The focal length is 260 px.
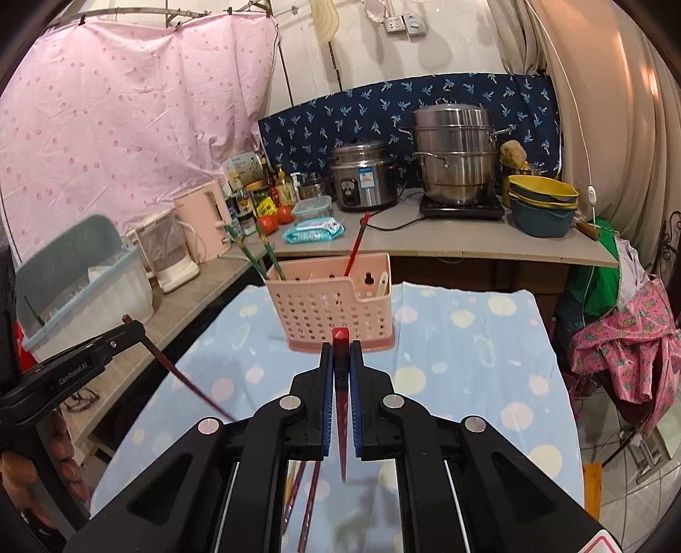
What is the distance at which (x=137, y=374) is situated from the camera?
1.306ft

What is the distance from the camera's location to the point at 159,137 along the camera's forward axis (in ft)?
2.26

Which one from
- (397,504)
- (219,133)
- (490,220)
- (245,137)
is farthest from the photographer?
(245,137)

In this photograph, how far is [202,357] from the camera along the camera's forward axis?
1.524 feet

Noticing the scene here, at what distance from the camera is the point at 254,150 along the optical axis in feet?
4.13

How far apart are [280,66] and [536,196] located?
1381 mm

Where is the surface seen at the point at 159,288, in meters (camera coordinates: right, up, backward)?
(-0.594, -0.009, -0.707)

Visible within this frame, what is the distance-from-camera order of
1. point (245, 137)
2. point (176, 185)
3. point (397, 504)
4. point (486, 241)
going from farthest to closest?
point (245, 137)
point (176, 185)
point (486, 241)
point (397, 504)

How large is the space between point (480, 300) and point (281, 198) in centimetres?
98.3

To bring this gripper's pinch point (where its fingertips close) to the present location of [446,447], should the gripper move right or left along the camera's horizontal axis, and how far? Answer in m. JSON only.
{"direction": "right", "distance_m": 0.027}

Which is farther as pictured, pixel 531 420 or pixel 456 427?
pixel 531 420

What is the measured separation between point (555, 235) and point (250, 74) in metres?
1.47

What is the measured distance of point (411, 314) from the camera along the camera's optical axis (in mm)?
488

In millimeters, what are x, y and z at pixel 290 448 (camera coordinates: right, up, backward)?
(-14, -44, -61)

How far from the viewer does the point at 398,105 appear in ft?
3.03

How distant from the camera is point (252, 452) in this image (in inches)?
2.03

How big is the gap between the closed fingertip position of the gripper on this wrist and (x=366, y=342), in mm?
302

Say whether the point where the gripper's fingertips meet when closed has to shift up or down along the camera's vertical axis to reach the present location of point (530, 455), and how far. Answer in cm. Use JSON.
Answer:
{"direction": "down", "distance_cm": 17.2}

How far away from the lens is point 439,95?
0.83m

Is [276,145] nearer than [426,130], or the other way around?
[426,130]

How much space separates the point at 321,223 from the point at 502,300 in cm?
59.1

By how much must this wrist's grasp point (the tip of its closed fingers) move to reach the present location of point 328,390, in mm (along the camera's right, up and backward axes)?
(-6, 1, 44)

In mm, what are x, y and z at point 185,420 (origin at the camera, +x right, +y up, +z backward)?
(-261, -224, -339)

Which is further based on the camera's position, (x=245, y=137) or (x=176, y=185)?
(x=245, y=137)

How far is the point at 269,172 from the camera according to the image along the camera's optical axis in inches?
46.24

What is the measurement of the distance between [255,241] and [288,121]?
0.69 metres

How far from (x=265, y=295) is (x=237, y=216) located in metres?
0.57
